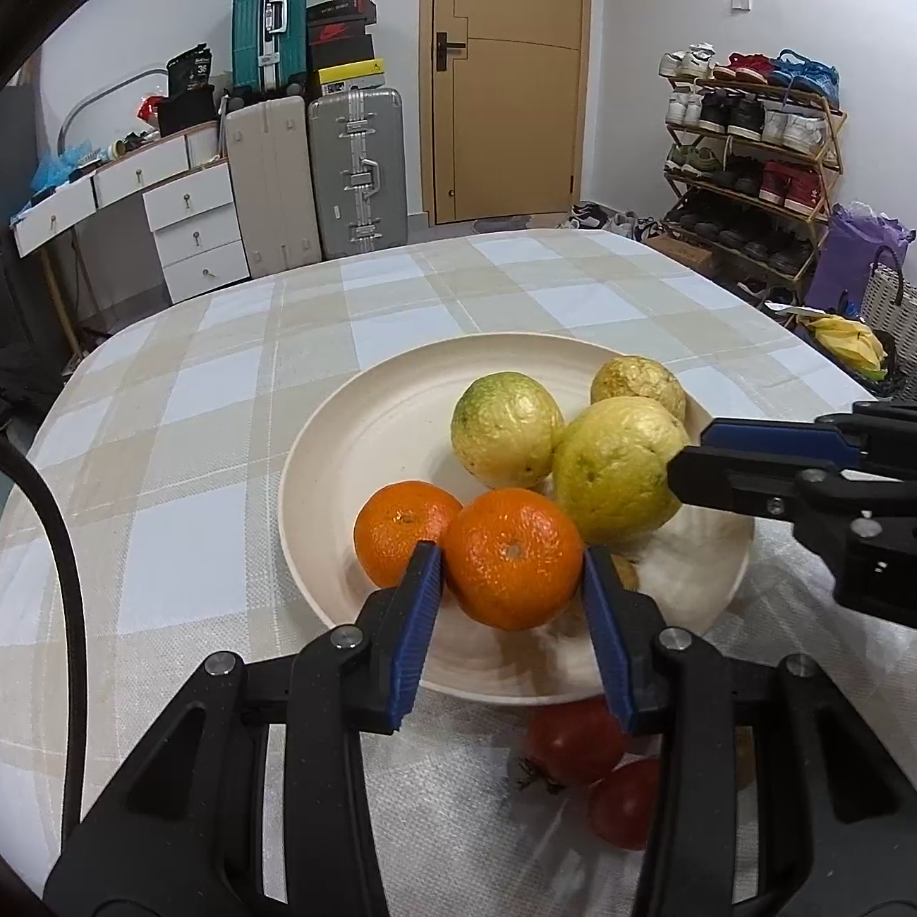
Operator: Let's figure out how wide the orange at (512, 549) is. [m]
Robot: 0.040 meters or so.
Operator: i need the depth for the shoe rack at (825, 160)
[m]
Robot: That's 1.049 meters.
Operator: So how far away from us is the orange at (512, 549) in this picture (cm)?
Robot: Its depth is about 11.5 centimeters.
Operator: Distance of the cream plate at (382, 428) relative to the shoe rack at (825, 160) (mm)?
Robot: That's roughly 1835 millimeters.
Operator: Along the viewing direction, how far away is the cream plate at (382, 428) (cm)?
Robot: It's 24.5 centimeters away.
